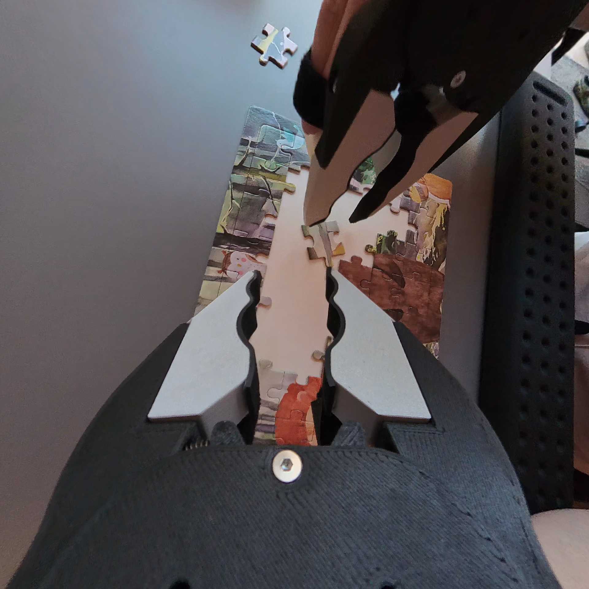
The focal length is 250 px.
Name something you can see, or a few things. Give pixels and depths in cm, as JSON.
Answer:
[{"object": "black perforated panel", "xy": [529, 286], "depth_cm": 24.2}, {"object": "grey table", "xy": [111, 191], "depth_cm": 18.0}]

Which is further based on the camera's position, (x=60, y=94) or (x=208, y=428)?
(x=60, y=94)

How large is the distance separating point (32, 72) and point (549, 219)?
18.69 inches

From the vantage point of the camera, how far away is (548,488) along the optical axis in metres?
0.213

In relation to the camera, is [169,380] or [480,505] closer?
[480,505]

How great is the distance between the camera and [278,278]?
7.96 inches

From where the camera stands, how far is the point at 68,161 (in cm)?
17.5

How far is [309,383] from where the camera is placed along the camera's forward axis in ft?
0.645

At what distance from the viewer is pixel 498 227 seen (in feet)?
0.856

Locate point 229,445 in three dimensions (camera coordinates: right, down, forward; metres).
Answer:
(-0.014, 0.033, 0.054)

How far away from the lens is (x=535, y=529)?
19.5 cm

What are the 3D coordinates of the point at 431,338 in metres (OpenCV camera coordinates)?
(0.127, 0.041, 0.230)

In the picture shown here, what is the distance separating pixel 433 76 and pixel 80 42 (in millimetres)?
258

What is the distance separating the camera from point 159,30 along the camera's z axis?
0.205 meters

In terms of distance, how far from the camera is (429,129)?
132 mm

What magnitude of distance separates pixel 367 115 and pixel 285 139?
0.128 meters

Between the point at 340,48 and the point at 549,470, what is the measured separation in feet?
1.133

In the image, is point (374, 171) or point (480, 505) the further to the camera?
point (374, 171)
